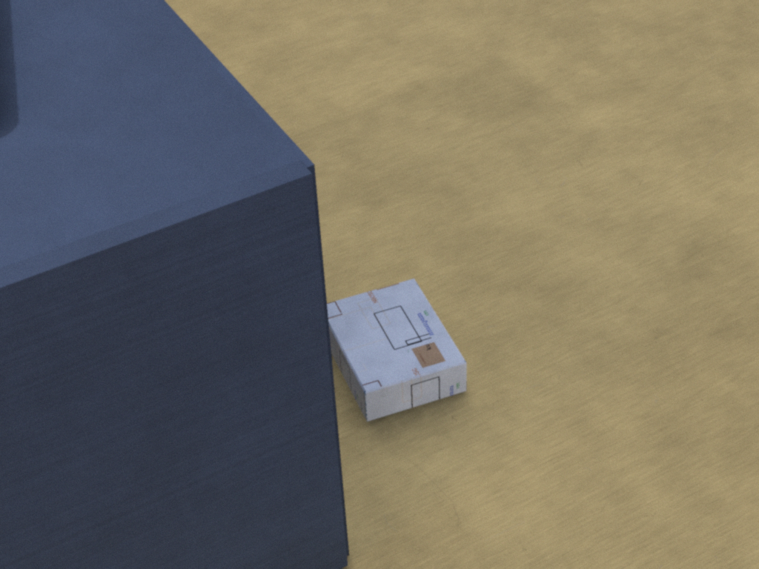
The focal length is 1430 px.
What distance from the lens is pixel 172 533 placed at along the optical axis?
587 mm

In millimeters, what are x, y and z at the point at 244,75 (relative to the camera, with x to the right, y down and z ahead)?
(-92, -143, 979)

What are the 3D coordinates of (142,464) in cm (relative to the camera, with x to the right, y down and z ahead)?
(-9.2, 7.0, 55.5)

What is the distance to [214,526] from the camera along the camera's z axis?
59.8 centimetres

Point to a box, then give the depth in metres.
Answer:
(393, 350), 0.738 metres

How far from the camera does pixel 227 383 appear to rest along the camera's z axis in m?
0.553

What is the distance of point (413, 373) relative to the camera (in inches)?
28.53

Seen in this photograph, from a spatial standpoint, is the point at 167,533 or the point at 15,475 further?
the point at 167,533

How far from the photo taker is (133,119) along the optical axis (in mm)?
544

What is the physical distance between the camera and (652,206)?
2.798ft

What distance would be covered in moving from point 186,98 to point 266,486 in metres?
0.166

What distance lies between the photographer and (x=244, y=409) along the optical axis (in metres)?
0.566

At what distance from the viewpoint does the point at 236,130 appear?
0.536 m

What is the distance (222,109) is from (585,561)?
27.3 centimetres

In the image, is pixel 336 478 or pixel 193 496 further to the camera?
pixel 336 478

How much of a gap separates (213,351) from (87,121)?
0.328 feet

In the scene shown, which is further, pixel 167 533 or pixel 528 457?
pixel 528 457

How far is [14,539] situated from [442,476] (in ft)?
0.760
